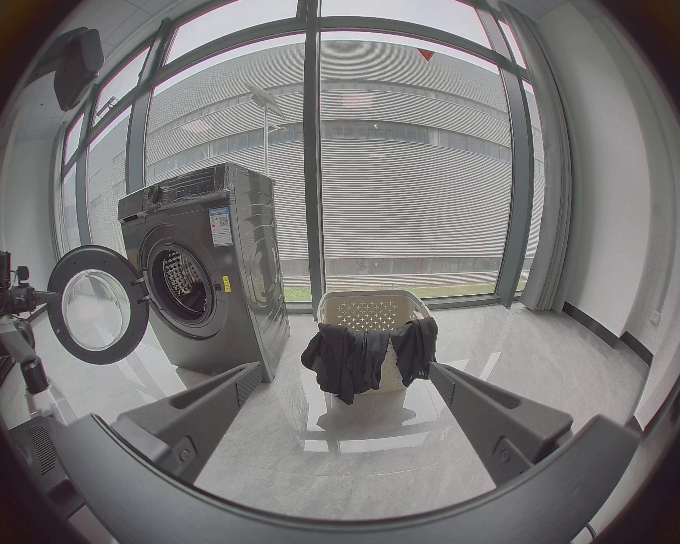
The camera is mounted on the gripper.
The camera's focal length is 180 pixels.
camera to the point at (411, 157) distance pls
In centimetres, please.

96.0 cm, roughly.

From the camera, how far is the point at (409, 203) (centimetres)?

I'd estimate 106.4 cm.

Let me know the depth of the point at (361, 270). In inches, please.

47.8 in or so.

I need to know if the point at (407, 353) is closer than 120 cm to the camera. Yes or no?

yes

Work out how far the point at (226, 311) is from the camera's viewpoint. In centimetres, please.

About 55.1 cm.

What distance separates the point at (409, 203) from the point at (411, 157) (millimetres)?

approx 292 mm

